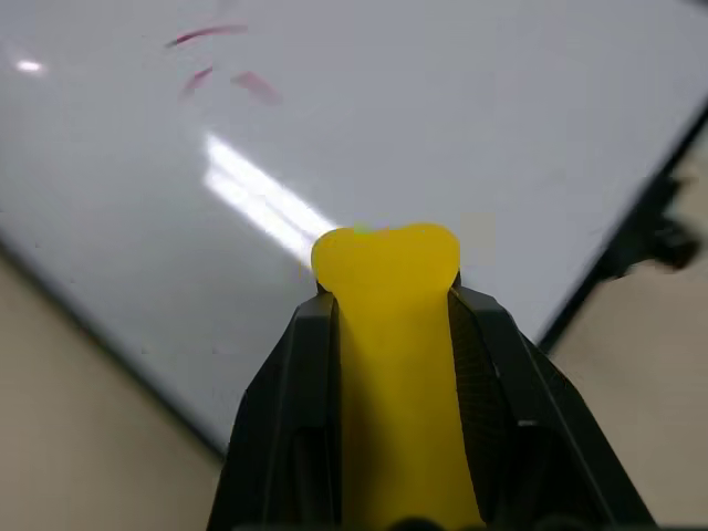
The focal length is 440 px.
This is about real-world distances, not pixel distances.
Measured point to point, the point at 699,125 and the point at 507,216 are 0.071m apart.
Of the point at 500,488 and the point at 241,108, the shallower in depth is the point at 500,488.
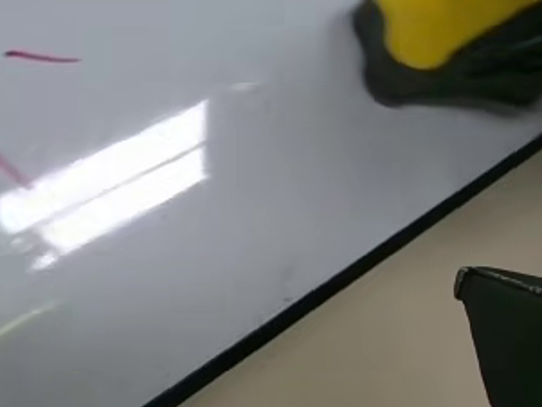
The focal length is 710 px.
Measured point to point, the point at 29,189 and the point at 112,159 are 0.024m apart.
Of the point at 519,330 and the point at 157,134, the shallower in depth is the point at 519,330.
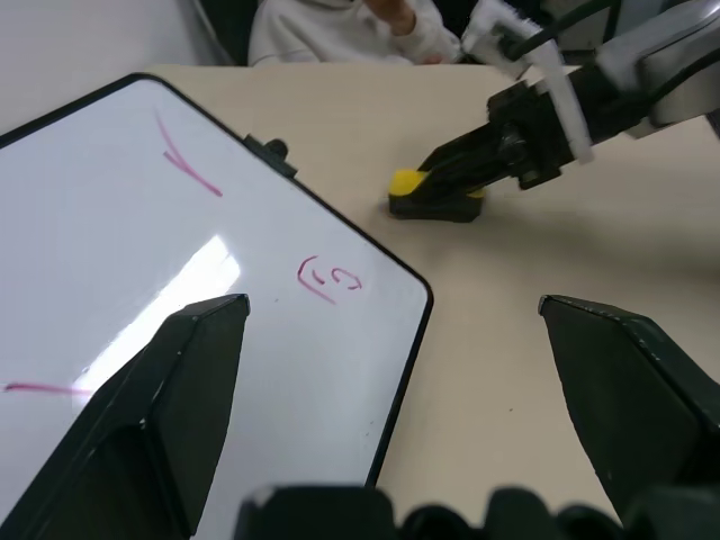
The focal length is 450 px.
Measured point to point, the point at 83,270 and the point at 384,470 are 0.147m apart.
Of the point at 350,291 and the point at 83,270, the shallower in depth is the point at 83,270.
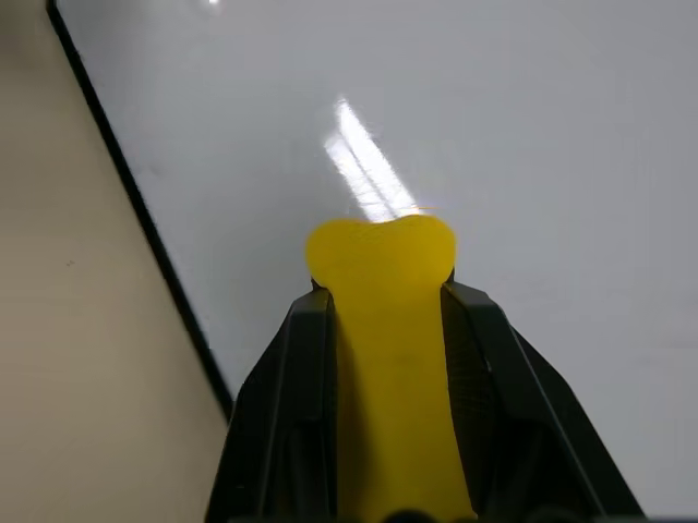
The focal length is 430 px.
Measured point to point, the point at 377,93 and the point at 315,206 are 0.045m apart.
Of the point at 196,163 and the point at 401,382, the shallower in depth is the point at 401,382.
